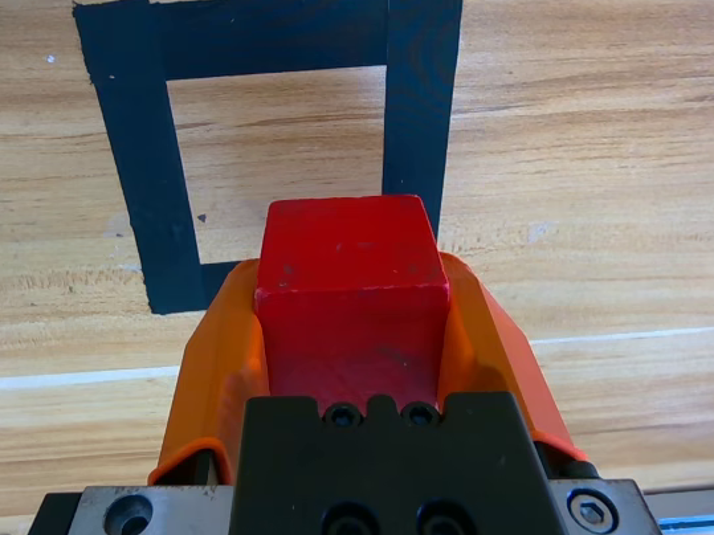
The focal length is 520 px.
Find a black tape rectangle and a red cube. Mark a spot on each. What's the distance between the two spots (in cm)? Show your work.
Black tape rectangle: pixel (142, 162), depth ≈ 15.8 cm
Red cube: pixel (349, 270), depth ≈ 11.0 cm
Gap across the image ≈ 6.7 cm
Depth gap = 15.8 - 11.0 = 4.8 cm
Total distance = √(gap across the image² + depth gap²) = √(6.7² + 4.8²) = 8.2 cm
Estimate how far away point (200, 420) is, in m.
0.09
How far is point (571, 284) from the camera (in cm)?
19.3
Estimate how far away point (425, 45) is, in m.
0.14
